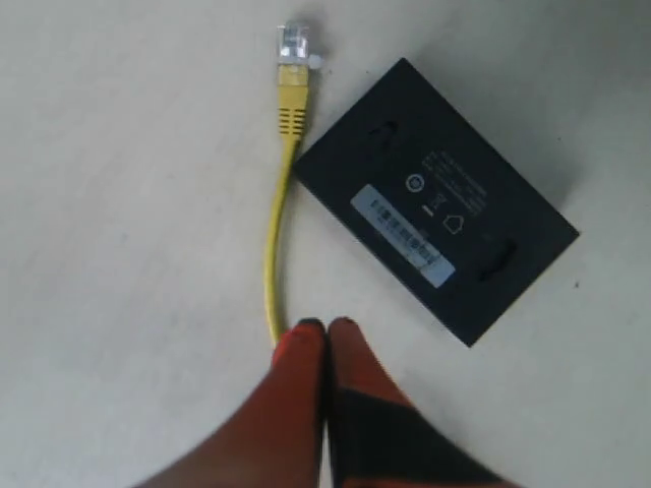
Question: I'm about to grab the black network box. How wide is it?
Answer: ~5.2 centimetres

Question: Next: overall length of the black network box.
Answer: ~8.2 centimetres

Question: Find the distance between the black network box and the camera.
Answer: ~16.5 centimetres

